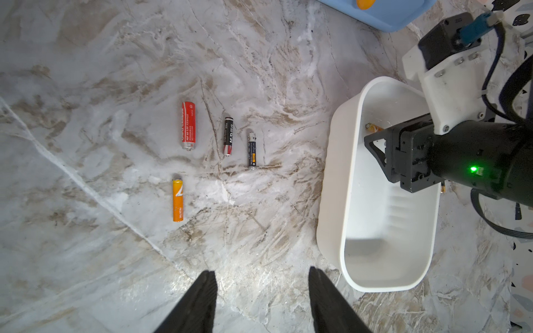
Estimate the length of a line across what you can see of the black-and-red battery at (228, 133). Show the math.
Real size ≈ 4.3 cm
Opposite edges: (227, 155), (229, 117)
Size in pixels = √((229 - 227)² + (155 - 117)²) = 38 px
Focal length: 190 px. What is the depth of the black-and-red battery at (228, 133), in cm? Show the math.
Distance from the camera = focal length · real size / size in pixels = 190 · 4.3 / 38 = 21.5 cm
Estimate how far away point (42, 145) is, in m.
0.172
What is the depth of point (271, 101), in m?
0.248
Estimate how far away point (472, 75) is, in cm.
16.8
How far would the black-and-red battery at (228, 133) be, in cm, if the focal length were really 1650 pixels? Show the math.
Distance from the camera = focal length · real size / size in pixels = 1650 · 4.3 / 38 = 186.7 cm
